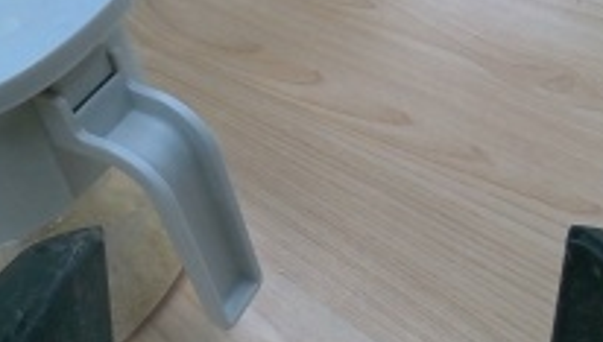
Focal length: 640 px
**Is the point at (x=601, y=150) less than 0.4 meters out from the lens? Return a boolean.**
true

**Is the point at (x=425, y=168) less than 0.16 meters out from the lens? Return a boolean.**
false

**Is the point at (x=466, y=282) less than 0.1 meters out from the lens? Return a boolean.**
false

**Is the point at (x=273, y=57) less than 0.4 meters out from the lens? Return a boolean.**
true

**Is the point at (x=139, y=48) less than 0.1 meters out from the lens? Return a boolean.**
false

